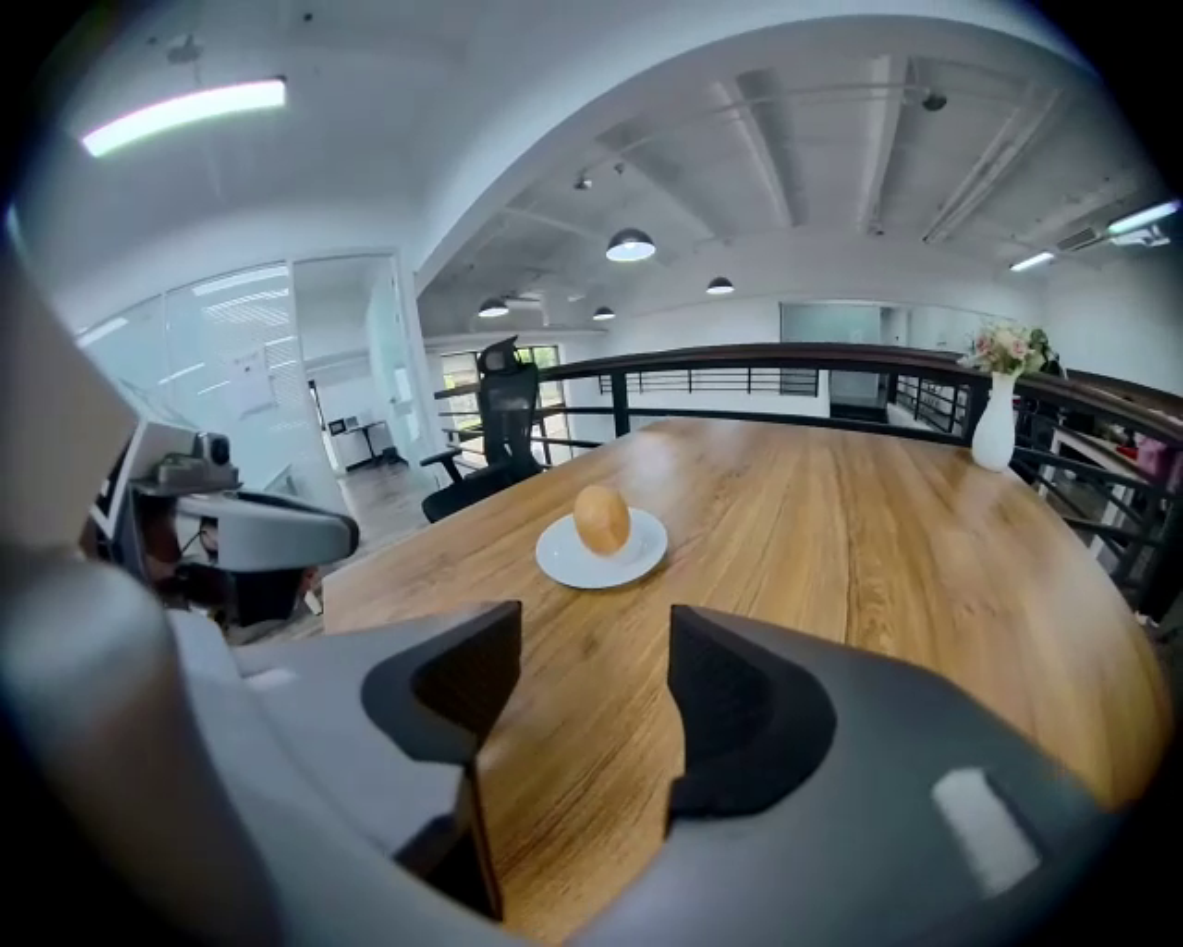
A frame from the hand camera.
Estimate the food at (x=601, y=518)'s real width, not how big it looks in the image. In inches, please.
2.3 inches, roughly.
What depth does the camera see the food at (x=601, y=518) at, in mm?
Somewhere near 281 millimetres.
